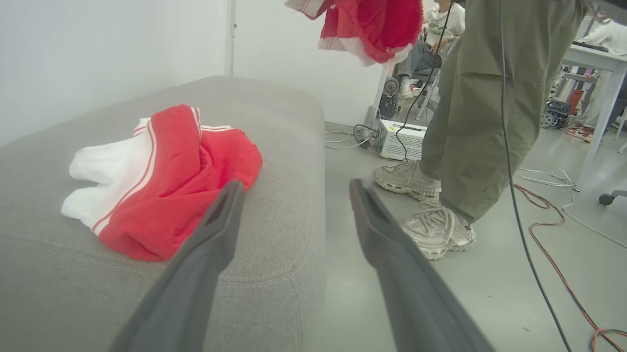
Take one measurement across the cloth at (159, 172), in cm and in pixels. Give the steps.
True size ≈ 20.7 cm
Endpoints: (93, 232), (213, 126)
Size in the image = sqrt((213 - 93)^2 + (232 - 126)^2) = 160 px
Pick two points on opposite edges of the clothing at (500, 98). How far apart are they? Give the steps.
True size ≈ 27.3 cm
Endpoints: (440, 76), (541, 114)
Size in the image = sqrt((541 - 440)^2 + (114 - 76)^2) = 108 px
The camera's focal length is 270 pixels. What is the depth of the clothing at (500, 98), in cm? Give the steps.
Depth = focal length * true size / size in the image = 270 * 27.3 / 108 = 68.2 cm
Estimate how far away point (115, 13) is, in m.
0.713
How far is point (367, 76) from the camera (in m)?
1.496
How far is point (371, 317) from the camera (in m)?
0.624
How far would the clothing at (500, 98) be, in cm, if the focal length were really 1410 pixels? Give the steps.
Depth = focal length * true size / size in the image = 1410 * 27.3 / 108 = 356.4 cm
